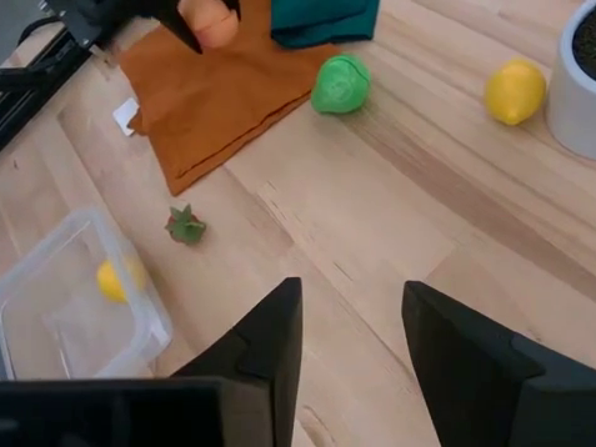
If we want the yellow lemon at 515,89 and the green fruit at 340,93 less likely to touch, which way should the yellow lemon be nudged sideways in the picture, left or right?

right

To stack the yellow lemon on top of the green fruit at 340,93, which way across the picture must the yellow lemon be moved, left or right?

left

If this photo were flipped top-to-bottom, on which side would the strawberry at 184,226 appear, right or left?

left

Which half of the photo could you skip when looking for the strawberry at 184,226, right or left?

right

Which of the yellow lemon or the strawberry at 184,226 survives longer if the picture is cropped upward from its bottom?

the yellow lemon

If a banner gradually covered the image from the bottom up, which of the green fruit at 340,93 or the strawberry at 184,226 would be hidden first?

the strawberry

